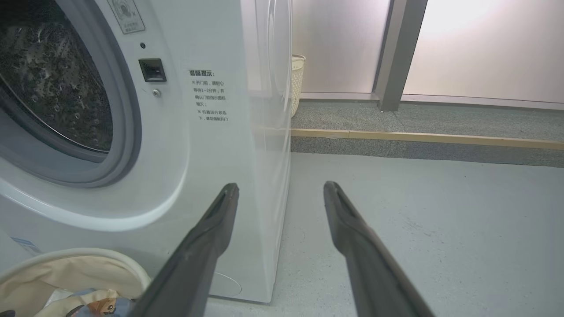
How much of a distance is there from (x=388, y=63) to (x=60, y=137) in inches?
45.12

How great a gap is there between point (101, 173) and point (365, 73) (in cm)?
116.0

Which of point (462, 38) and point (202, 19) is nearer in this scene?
point (202, 19)

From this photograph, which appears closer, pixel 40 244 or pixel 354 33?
pixel 40 244

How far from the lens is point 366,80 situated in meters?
1.128

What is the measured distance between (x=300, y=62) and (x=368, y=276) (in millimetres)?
880

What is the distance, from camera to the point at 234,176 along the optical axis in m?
0.250

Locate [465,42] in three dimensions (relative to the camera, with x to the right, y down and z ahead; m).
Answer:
(0.849, -0.523, 0.937)

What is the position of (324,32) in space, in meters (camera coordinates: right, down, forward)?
(0.217, -0.605, 1.030)

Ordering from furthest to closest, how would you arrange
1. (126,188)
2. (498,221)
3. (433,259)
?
(498,221) > (433,259) > (126,188)

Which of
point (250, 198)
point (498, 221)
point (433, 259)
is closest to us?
point (250, 198)

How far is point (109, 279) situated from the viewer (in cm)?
36.3

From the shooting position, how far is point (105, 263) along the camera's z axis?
1.150ft

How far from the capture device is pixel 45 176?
332 mm

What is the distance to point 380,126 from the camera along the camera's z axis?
0.920 meters

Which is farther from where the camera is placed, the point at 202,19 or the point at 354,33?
the point at 354,33

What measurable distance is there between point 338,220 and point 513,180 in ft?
3.713

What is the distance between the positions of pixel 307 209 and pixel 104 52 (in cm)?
62.5

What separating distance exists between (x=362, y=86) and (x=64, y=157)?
3.909ft

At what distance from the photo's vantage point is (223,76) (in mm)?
189

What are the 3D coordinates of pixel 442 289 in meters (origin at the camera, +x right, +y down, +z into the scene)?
(0.385, 0.311, 0.489)

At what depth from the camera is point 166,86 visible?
0.218 m

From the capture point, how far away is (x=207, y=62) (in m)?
0.183
